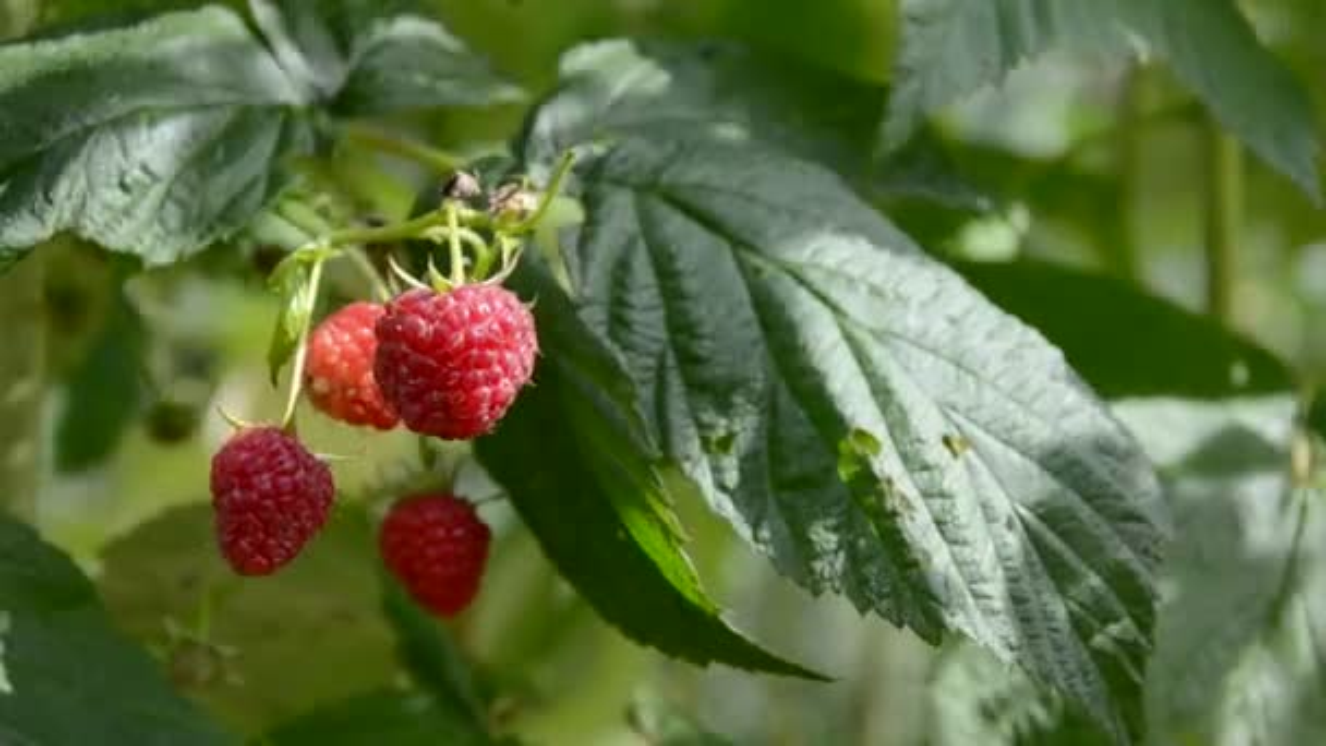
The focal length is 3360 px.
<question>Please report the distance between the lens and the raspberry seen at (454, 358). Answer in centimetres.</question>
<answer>~37.0 cm</answer>
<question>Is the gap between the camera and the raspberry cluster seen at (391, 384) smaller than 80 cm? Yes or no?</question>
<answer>yes</answer>
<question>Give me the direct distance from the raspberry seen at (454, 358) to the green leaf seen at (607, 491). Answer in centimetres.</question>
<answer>~4.0 cm</answer>
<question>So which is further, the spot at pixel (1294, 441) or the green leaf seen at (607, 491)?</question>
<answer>the spot at pixel (1294, 441)</answer>
